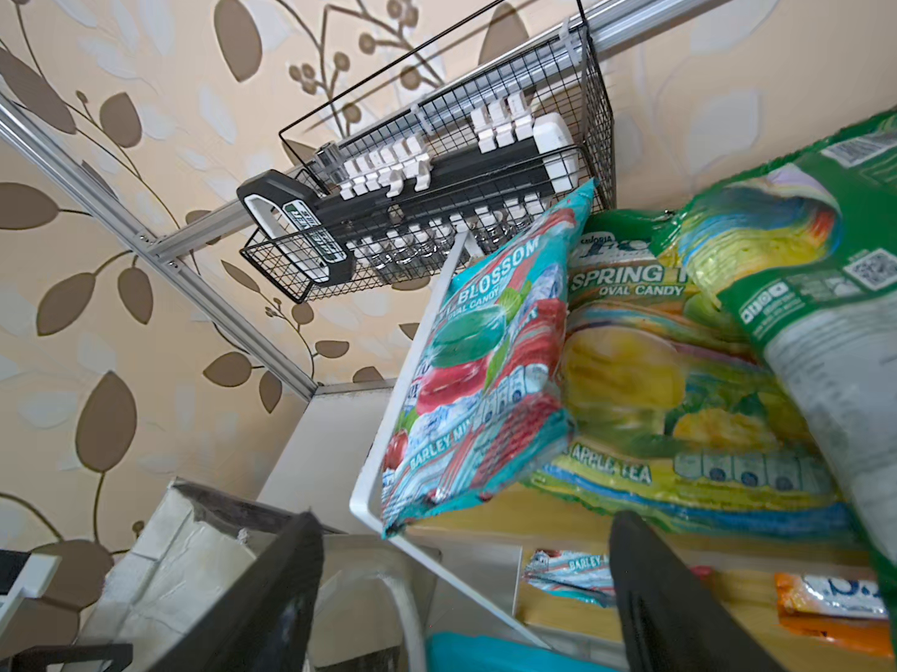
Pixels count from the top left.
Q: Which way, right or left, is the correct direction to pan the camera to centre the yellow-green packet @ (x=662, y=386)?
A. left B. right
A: B
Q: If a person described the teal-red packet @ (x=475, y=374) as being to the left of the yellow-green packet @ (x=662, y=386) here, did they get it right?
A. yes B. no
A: A
